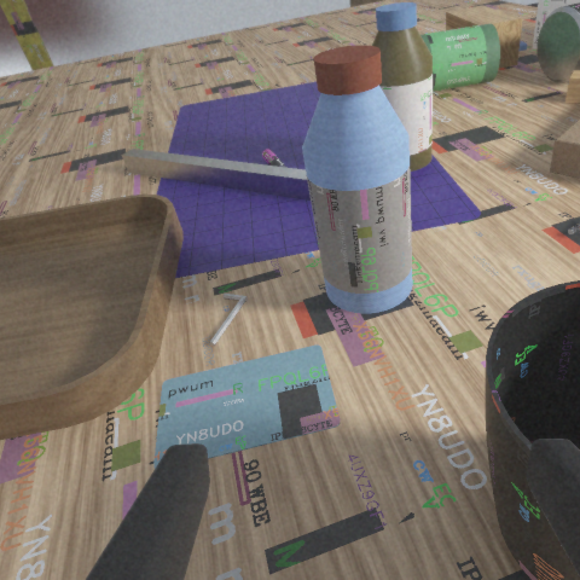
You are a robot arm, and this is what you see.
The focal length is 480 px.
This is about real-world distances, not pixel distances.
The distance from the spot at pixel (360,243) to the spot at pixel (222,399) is 10.5 centimetres.
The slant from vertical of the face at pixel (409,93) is 0 degrees.
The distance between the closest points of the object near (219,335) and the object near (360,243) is 4.9 centimetres.
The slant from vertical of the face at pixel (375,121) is 28 degrees.
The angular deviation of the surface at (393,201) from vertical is 0 degrees.
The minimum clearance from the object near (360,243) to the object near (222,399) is 3.1 centimetres.
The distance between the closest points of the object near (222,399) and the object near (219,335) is 1.8 centimetres.
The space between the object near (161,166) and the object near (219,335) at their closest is 12.2 centimetres.
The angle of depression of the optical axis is 38 degrees.
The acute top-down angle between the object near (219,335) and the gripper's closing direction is 70 degrees.
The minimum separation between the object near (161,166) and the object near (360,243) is 8.4 centimetres.
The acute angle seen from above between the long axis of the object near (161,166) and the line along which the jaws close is 30 degrees.
